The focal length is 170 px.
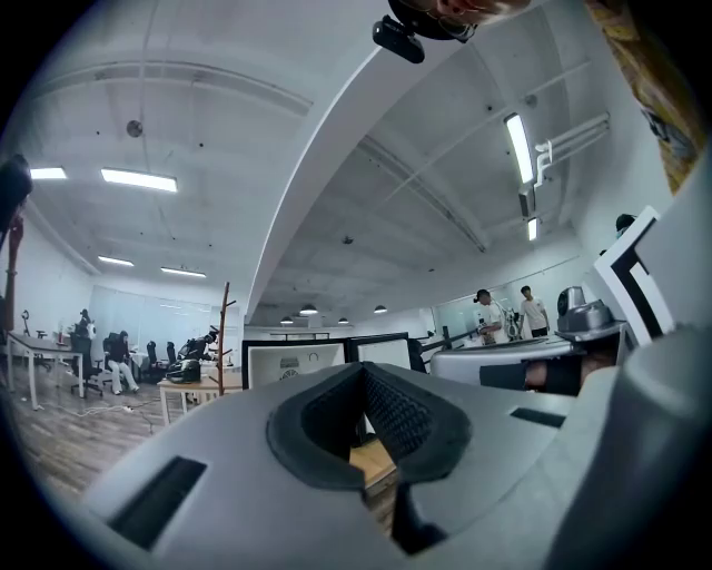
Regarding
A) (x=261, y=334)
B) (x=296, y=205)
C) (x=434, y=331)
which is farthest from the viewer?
(x=434, y=331)

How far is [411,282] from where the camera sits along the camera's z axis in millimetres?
5868

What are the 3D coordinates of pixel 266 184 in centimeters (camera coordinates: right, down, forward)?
(-142.1, -153.9, 220.3)

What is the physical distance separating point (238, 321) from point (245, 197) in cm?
332.1

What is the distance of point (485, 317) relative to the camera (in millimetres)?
4508

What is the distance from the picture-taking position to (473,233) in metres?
3.60

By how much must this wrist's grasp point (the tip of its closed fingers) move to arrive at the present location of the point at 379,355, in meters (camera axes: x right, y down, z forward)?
(0.092, 0.278, 0.615)

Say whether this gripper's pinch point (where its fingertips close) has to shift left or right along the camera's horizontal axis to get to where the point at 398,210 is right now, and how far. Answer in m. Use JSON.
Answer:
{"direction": "right", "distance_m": 0.790}

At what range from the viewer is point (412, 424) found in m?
0.06

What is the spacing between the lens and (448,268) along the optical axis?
205.20 inches

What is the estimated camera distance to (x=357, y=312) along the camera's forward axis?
6502 mm

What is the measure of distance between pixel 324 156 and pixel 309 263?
12.479ft

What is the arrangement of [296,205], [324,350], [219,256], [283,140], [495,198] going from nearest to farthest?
[324,350]
[296,205]
[283,140]
[495,198]
[219,256]

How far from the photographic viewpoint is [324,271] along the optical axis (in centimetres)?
484.6

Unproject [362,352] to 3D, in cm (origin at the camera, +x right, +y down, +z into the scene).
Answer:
(1.8, 29.0, 67.0)

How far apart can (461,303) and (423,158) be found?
478.8cm

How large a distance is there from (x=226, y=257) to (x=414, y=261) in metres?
5.39

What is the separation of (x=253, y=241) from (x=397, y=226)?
3257mm

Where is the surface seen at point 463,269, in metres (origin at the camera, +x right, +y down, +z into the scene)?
(3.415, -0.423, 4.913)

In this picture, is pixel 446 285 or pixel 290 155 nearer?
pixel 290 155

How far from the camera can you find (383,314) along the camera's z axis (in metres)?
6.04

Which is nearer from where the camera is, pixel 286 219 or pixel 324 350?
pixel 324 350

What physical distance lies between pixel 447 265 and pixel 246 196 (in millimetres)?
5770

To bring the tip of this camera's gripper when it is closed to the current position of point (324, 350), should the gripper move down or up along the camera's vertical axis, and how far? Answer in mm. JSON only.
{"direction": "down", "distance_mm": 291}

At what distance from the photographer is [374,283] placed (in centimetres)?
599.7

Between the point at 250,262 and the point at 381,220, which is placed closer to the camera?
the point at 381,220

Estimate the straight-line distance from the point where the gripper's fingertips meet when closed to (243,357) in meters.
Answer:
0.56
